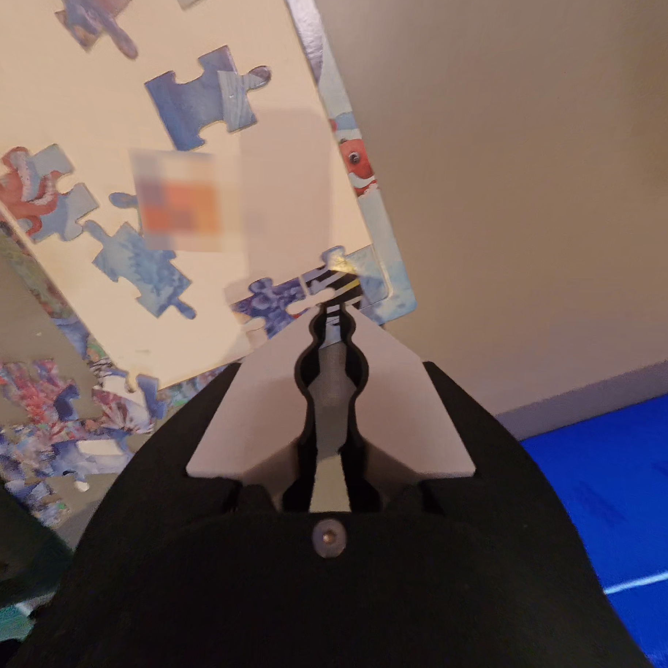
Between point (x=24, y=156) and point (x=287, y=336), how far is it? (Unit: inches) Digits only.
7.2

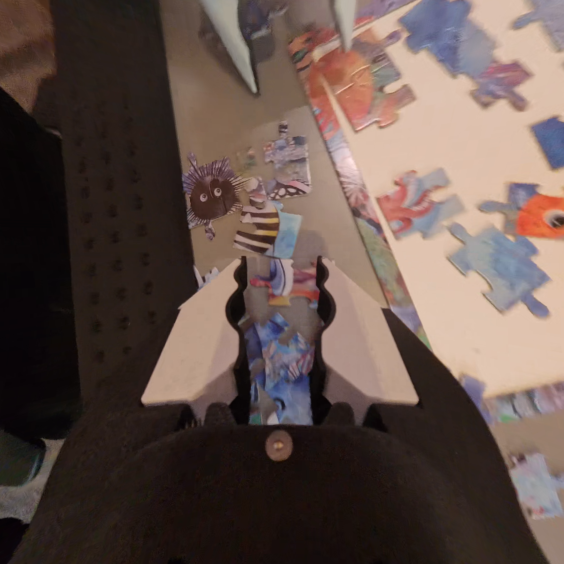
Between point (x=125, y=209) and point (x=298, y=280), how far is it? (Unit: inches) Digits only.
5.6

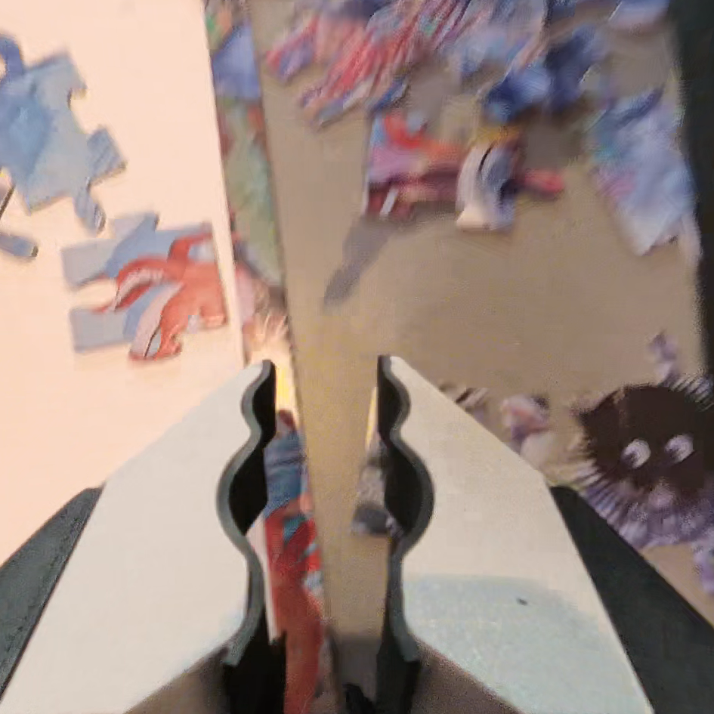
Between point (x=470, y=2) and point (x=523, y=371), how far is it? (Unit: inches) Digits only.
5.0

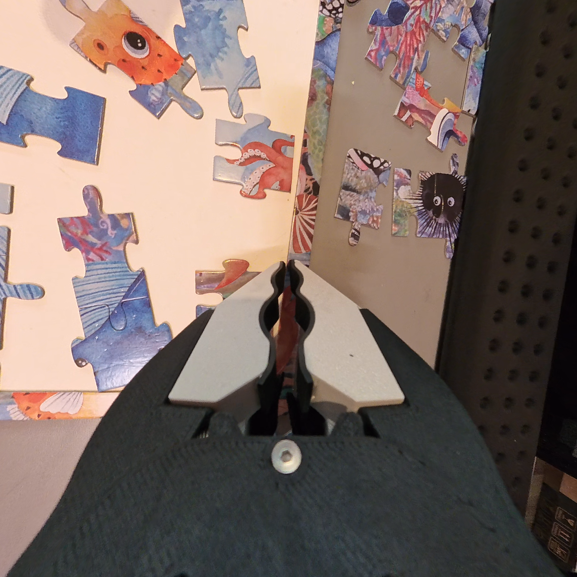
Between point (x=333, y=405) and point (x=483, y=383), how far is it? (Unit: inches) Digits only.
6.8

